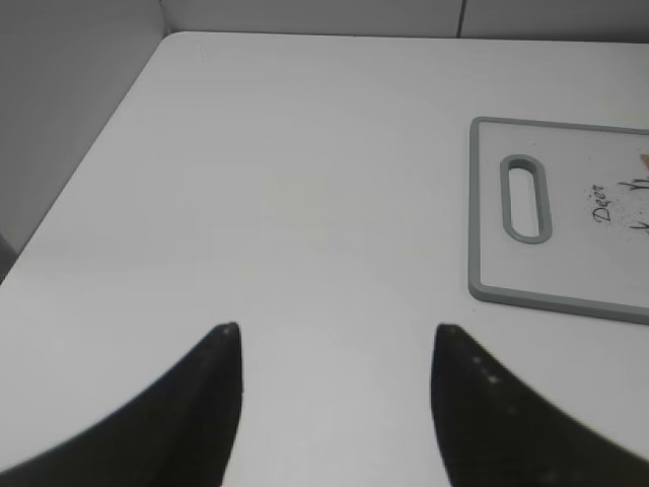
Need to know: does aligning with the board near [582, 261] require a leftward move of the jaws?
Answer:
nope
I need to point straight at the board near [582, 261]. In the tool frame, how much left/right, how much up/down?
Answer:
right 201 mm / down 93 mm
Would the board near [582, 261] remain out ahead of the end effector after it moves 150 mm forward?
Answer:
yep
